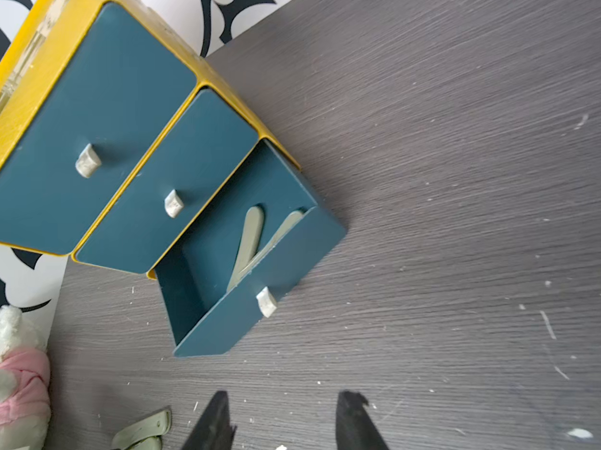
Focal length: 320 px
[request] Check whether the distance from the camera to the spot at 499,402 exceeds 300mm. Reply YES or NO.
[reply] NO.
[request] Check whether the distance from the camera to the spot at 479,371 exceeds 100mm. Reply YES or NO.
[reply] YES.
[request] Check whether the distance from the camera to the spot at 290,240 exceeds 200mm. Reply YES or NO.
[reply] YES.
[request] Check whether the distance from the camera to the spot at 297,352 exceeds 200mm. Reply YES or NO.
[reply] YES.
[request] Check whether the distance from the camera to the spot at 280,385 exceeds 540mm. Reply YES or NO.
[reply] NO.
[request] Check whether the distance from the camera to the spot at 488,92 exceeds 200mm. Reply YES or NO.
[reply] YES.
